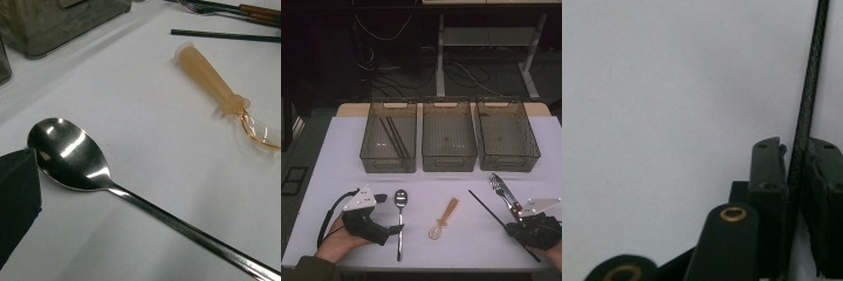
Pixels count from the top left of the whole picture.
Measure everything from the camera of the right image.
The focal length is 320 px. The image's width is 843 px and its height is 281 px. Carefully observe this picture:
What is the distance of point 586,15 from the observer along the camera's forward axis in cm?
15.1

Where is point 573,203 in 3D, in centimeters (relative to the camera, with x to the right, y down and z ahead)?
(-4.4, 2.2, 12.1)

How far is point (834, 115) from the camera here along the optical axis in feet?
0.363

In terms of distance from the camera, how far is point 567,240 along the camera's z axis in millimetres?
117

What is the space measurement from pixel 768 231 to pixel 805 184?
21 millimetres

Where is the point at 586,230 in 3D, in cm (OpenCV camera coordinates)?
(-3.8, 3.0, 11.7)

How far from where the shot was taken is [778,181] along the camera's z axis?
7.2 cm

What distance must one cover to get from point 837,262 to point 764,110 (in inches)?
2.49

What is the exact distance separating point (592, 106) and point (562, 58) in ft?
0.093

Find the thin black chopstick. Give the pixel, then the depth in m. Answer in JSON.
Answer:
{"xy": [814, 52], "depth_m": 0.119}

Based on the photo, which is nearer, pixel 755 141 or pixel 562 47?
pixel 755 141

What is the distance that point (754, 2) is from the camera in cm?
13.5

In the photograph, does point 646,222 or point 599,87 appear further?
point 599,87

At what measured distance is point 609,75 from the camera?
137 mm

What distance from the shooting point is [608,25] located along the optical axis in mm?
146

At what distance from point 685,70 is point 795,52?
0.146 ft

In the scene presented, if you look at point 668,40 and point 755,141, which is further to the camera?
point 668,40

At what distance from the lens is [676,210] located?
11.2 cm
